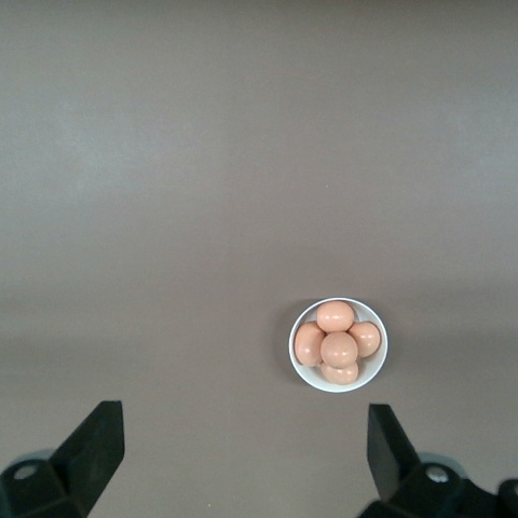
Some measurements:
**To withdraw sideways from the bowl at x=368, y=366, should the gripper move to the left or to the right?**
left

**Is the egg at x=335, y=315 to the left of the tool center point of the end effector? True or false?**
false

